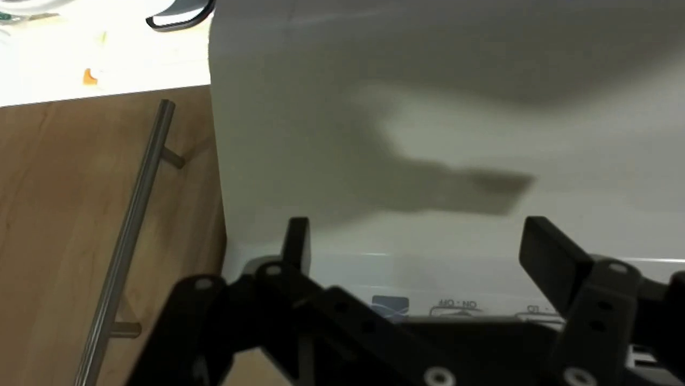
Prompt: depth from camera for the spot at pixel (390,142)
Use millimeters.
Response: 193 millimeters

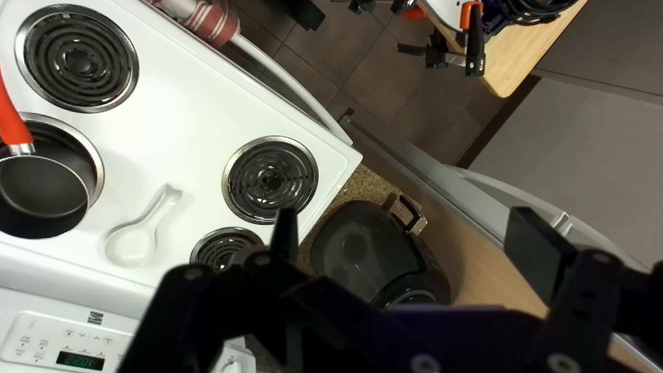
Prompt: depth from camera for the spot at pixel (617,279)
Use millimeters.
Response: 105 millimeters

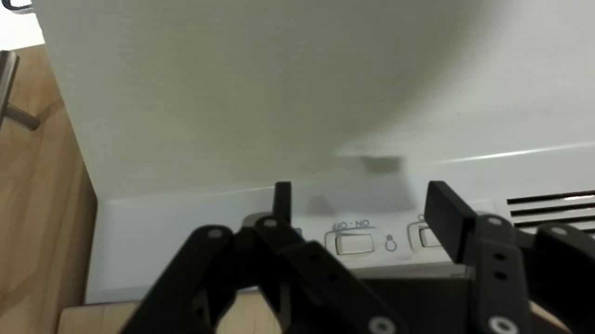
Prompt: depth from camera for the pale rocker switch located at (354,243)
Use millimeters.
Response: 198 millimeters

